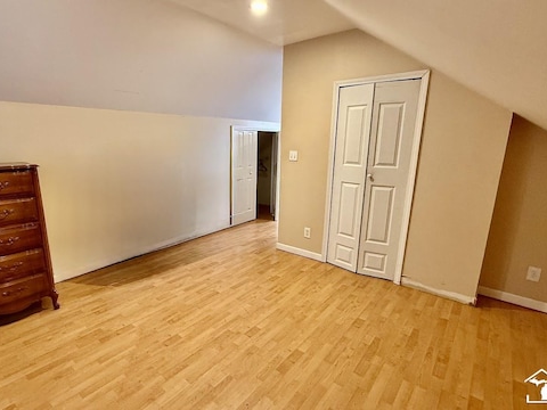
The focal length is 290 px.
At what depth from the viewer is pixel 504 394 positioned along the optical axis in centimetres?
174

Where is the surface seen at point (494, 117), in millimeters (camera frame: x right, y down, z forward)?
(1627, -651, 2353)

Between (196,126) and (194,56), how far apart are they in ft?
3.75

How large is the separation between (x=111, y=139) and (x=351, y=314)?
281 centimetres

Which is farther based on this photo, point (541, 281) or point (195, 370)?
point (541, 281)

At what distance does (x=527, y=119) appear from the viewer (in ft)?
7.81

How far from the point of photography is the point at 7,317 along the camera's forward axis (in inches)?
82.8

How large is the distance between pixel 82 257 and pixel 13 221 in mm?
974

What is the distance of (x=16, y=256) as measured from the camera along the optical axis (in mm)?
1979

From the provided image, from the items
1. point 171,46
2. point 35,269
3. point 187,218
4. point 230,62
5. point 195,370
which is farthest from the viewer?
point 187,218

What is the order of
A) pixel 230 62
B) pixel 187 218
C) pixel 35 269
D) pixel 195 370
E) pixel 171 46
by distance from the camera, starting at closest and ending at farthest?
pixel 195 370, pixel 35 269, pixel 171 46, pixel 230 62, pixel 187 218

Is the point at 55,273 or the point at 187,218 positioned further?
the point at 187,218

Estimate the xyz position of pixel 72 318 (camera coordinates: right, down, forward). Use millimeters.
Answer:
(-1554, 872, 2137)

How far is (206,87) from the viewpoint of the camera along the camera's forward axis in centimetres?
327

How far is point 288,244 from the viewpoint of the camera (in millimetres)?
3634

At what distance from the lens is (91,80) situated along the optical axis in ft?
7.83

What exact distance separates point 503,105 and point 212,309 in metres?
2.63

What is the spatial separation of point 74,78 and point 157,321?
207cm

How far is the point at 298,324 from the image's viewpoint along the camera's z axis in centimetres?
225

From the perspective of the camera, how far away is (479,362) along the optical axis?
6.49 ft

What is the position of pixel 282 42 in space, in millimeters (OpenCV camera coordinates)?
(74, -1719, 3136)

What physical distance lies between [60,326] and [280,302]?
170 cm

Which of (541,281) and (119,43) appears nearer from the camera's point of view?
(119,43)
